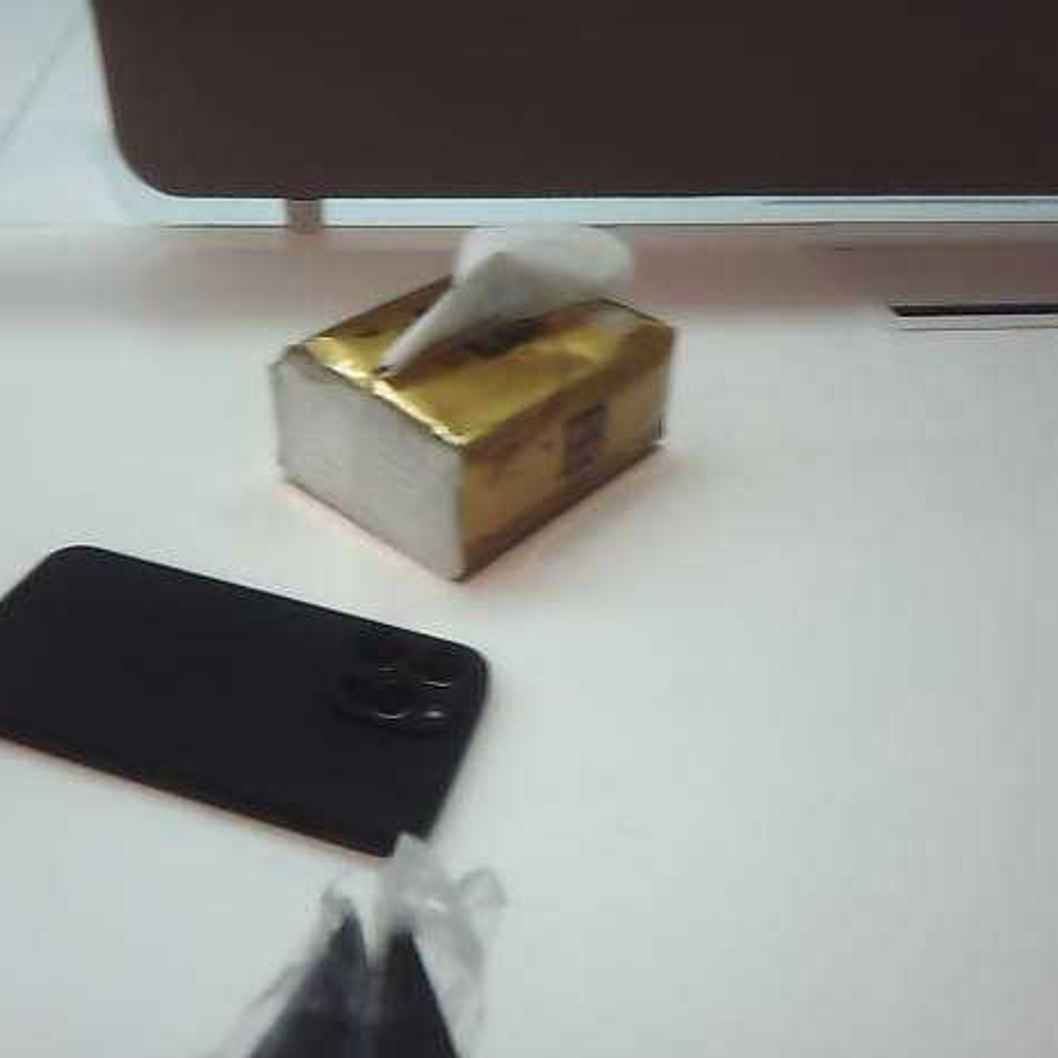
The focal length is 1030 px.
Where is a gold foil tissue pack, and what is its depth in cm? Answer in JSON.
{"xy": [475, 422], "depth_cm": 35.2}
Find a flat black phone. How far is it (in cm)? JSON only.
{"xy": [206, 689], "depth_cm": 31.6}
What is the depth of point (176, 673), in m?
0.321
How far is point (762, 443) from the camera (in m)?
0.463
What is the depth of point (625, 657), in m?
0.351
